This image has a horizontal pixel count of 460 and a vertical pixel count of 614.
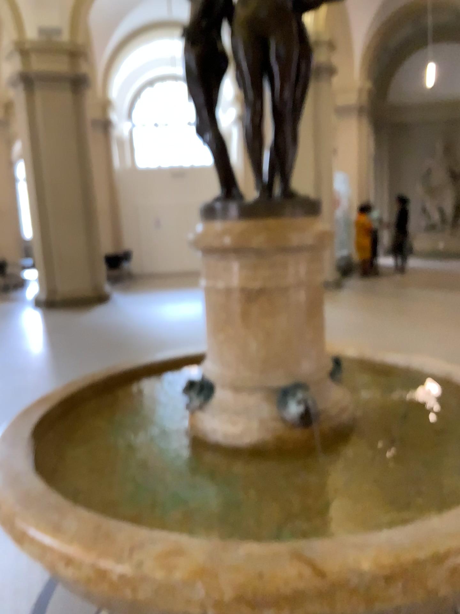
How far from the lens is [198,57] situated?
1749mm

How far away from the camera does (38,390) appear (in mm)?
2637

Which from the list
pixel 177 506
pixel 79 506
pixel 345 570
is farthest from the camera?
pixel 177 506

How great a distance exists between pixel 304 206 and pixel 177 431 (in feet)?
3.23

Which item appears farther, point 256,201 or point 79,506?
point 256,201

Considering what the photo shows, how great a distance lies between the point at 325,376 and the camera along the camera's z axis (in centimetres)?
199

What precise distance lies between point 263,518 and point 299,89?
1445 mm

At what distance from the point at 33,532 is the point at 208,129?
4.50 feet

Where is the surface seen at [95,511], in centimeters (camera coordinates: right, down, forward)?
(-36, 55, 140)

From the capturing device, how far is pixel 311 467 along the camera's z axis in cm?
173

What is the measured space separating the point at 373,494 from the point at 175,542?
0.69m

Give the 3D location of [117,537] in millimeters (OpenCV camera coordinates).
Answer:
(-260, 530, 1195)

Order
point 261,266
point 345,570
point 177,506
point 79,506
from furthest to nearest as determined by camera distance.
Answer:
point 261,266, point 177,506, point 79,506, point 345,570

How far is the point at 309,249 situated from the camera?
1.74 metres

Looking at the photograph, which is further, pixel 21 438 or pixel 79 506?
pixel 21 438

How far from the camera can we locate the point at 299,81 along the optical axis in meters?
1.87

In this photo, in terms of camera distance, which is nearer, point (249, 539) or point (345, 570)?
point (345, 570)

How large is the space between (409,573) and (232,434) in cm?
76

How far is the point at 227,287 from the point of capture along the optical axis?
176 cm

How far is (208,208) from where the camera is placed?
5.94ft

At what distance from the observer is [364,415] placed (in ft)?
6.49

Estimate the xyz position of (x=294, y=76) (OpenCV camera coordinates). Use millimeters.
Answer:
(220, -789, 1805)

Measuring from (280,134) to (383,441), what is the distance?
112cm
